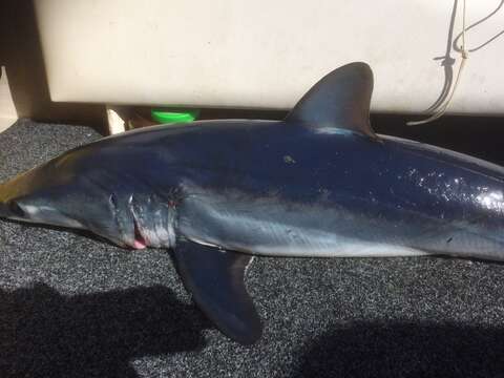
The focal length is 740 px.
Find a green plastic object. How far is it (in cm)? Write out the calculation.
Position in the image: (173, 116)
Endpoints: (150, 116), (196, 116)
Size in the image = 196 - 150 = 46 px
Real size ≈ 10.0 cm
Depth = focal length · real size / size in the image = 740 · 10.0 / 46 = 160.9 cm
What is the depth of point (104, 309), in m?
1.256
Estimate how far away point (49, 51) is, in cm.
152.2
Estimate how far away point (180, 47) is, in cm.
148.6
